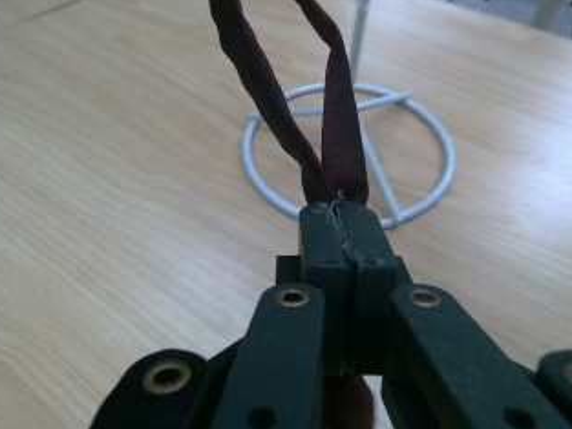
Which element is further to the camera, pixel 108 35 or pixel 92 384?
pixel 108 35

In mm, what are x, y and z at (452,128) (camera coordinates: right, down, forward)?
(117, -60, 273)

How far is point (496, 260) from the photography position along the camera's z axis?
0.679ft

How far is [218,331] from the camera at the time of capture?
186mm

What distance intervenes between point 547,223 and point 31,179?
0.306 m

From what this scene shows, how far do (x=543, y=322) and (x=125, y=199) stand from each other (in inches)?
9.10

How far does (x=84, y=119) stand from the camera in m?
0.281

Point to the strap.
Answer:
(265, 79)

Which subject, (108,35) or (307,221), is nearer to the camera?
(307,221)

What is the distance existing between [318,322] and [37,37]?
1.304ft

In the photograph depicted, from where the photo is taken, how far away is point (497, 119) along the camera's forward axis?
10.97 inches

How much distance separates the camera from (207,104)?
11.40 inches

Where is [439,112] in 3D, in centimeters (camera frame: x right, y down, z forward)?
(11.2, -7.5, 28.4)

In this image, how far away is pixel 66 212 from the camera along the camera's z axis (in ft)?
0.752

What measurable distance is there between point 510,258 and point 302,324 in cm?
18.5

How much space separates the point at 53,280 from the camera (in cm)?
20.3

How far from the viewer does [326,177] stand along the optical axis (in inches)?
5.38

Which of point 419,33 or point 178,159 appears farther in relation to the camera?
point 419,33

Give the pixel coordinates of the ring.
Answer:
(428, 134)
